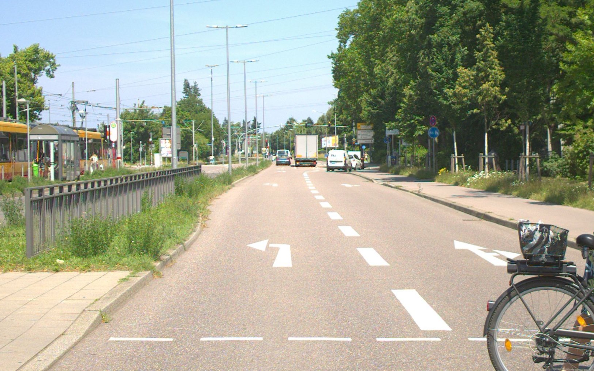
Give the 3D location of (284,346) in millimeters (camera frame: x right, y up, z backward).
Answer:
(-94, -1236, -9709)

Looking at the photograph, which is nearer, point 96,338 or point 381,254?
point 96,338

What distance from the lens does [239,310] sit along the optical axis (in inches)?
466

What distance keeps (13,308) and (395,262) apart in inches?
276

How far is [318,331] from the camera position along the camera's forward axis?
10500 millimetres

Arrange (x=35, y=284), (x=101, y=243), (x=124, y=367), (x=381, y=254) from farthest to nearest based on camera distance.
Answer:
(x=381, y=254), (x=101, y=243), (x=35, y=284), (x=124, y=367)

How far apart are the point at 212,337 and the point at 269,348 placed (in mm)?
781

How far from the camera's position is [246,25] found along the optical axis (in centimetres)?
7117

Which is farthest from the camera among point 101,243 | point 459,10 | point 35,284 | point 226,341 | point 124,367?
point 459,10

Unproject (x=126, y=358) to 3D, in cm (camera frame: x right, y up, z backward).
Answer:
(-126, -126, -923)

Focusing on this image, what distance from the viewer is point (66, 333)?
1016 cm

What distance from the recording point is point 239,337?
33.9 ft

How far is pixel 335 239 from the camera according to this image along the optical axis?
21.4 m

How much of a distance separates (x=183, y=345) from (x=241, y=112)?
61.7 m

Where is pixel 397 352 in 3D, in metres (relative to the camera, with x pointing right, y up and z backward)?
(0.76, -1.25, -9.48)

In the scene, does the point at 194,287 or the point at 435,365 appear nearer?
the point at 435,365

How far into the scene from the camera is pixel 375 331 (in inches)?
416

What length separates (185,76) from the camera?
41.7 metres

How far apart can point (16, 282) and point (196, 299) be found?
2.11 m

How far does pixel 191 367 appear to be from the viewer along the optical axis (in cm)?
879

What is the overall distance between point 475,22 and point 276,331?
49805mm

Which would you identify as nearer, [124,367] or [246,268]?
[124,367]

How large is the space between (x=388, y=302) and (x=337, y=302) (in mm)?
500
